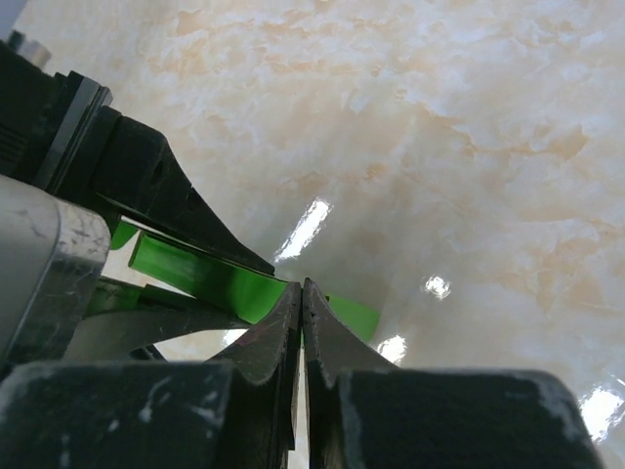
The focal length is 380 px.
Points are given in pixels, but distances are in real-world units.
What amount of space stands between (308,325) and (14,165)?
82 millimetres

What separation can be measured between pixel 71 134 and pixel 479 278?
0.677 feet

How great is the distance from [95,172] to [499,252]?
0.20 m

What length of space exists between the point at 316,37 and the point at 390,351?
244 mm

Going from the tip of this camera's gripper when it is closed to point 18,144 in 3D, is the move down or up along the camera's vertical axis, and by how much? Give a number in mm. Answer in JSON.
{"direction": "up", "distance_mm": 43}

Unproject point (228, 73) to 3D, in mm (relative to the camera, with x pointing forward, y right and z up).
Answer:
(337, -75, 145)

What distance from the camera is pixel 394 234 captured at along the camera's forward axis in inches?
9.68

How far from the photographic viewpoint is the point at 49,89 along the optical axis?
3.74 inches

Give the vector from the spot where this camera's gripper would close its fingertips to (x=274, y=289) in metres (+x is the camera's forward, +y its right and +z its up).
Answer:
(0.032, -0.014, -0.004)

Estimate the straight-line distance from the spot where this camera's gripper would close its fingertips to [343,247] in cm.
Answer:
11.3

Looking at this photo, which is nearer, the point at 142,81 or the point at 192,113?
the point at 192,113

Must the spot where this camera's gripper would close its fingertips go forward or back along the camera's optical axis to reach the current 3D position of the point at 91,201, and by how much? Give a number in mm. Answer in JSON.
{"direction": "back", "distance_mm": 45}

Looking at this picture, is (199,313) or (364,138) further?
(364,138)

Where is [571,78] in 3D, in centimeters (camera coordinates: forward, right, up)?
(22.1, 15.2, 9.3)

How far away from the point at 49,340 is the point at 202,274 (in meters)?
0.14

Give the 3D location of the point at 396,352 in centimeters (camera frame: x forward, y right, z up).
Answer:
(23.0, 5.1, -6.9)

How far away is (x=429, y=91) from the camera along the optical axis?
0.841 feet

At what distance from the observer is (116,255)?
0.35 m

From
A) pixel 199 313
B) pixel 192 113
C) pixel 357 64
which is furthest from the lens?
pixel 192 113

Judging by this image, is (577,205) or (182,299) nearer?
(182,299)

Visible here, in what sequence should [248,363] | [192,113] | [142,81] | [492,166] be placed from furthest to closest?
[142,81] → [192,113] → [492,166] → [248,363]

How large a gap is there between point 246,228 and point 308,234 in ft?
0.17

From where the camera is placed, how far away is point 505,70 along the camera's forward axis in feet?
0.78

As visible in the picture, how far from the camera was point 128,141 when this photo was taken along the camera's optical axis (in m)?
0.10

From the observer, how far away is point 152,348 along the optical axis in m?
0.31

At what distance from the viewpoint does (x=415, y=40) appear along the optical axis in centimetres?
26.8

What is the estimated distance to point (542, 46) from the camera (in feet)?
0.76
